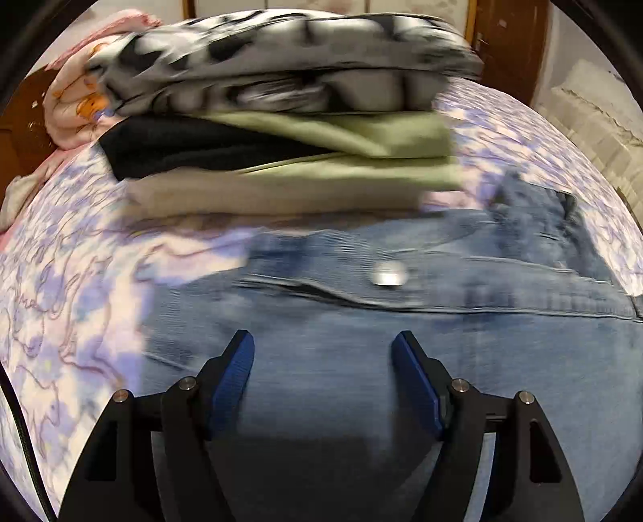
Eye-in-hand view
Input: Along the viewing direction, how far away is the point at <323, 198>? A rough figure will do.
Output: 130 mm
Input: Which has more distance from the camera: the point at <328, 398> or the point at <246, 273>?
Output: The point at <246, 273>
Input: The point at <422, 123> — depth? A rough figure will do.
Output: 102 mm
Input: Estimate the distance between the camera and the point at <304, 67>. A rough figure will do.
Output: 90 mm
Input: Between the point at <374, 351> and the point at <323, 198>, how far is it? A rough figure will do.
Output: 83 mm
